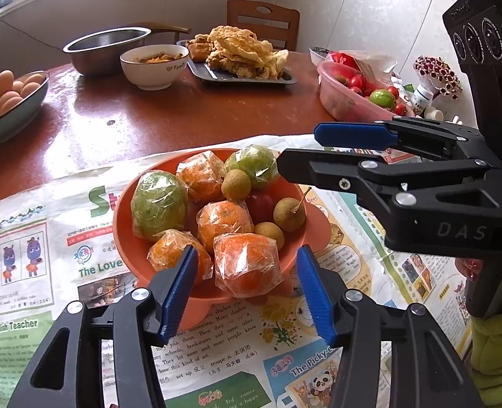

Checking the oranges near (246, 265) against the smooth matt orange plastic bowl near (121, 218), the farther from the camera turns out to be the smooth matt orange plastic bowl.
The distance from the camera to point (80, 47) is 12 inches.
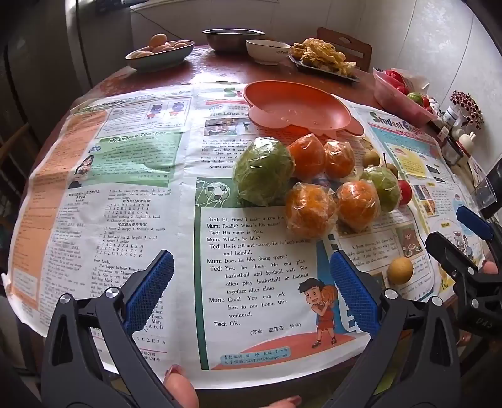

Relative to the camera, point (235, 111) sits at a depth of 9 inches.
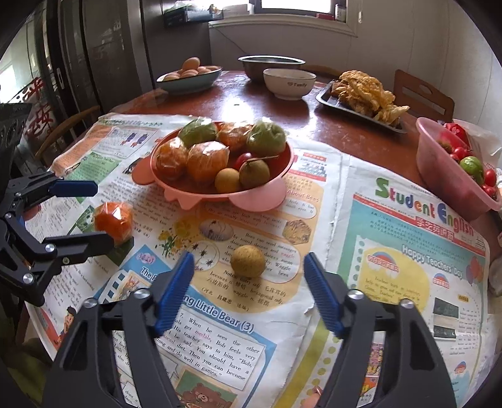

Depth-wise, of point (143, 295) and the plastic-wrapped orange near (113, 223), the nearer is point (143, 295).
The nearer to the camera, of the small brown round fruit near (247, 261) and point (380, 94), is the small brown round fruit near (247, 261).
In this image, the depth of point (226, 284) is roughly 5 inches.
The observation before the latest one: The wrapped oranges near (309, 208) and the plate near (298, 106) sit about 8 inches from each other.
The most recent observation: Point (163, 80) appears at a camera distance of 16 inches.
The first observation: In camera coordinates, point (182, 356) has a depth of 5 inches.
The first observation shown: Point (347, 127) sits 6 inches from the camera.
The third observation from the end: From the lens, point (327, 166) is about 4 inches away.
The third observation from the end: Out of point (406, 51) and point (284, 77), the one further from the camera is point (406, 51).
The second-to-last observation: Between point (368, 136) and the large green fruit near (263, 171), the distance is 9 inches.
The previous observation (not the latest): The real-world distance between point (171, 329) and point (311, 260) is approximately 5 inches.
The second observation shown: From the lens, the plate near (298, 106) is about 10 inches away.
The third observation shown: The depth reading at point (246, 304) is 5 inches.
